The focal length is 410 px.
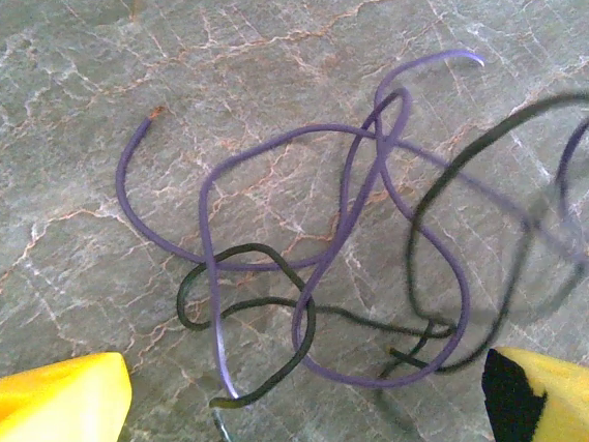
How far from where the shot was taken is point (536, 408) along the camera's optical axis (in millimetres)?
73

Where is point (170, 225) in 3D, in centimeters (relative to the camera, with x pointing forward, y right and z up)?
(10.4, -3.2, -0.1)

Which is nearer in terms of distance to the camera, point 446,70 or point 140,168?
point 140,168

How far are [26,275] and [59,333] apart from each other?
0.051ft

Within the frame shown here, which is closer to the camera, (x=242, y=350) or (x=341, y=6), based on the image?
(x=242, y=350)

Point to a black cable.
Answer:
(236, 251)

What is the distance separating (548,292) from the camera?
129 millimetres

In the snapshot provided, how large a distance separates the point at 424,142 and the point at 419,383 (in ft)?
0.235

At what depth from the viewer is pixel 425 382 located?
4.48 inches

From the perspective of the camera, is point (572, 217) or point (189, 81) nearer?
point (189, 81)

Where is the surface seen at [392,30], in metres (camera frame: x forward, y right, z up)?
(0.130, 0.032, 0.062)

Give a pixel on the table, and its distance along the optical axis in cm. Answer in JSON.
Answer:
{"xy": [77, 63], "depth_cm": 10.5}

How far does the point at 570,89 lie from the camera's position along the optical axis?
14.6cm

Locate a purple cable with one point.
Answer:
[284,137]

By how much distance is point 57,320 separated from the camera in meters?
0.094

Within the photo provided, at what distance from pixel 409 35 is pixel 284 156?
0.061m

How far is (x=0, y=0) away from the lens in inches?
4.04

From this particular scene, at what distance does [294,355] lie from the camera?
10.6 centimetres

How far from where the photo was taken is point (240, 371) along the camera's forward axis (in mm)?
102
